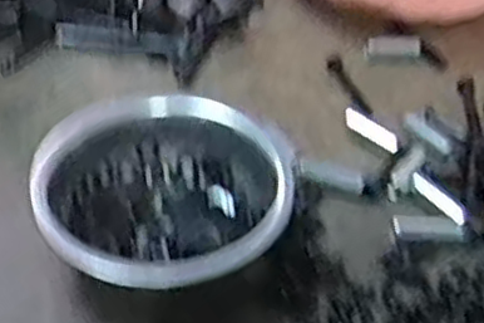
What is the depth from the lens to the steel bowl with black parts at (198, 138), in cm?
58.5
